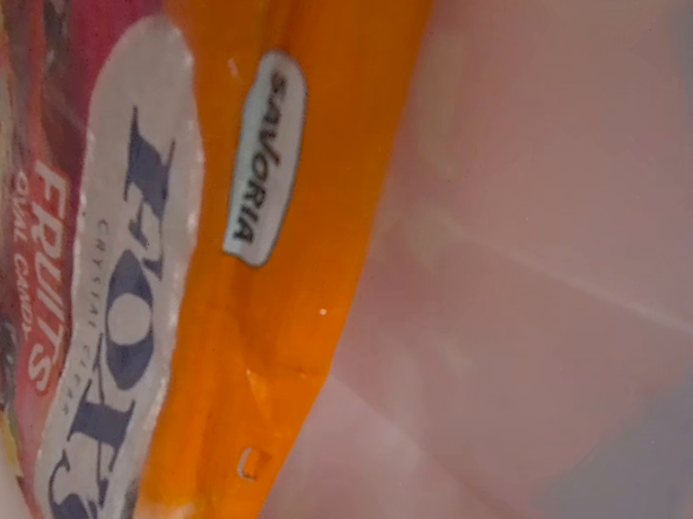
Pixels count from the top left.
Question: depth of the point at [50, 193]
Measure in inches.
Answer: 4.1 inches

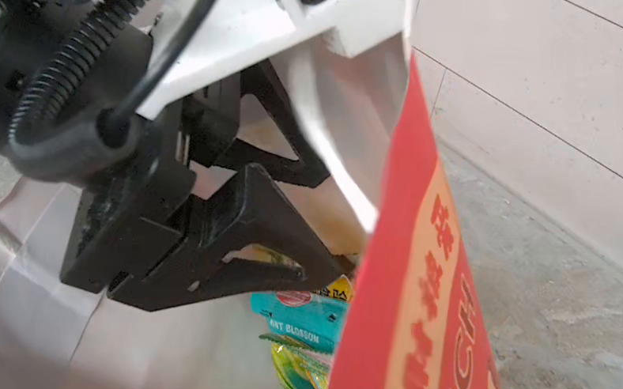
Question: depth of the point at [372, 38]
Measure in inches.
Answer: 5.8 inches

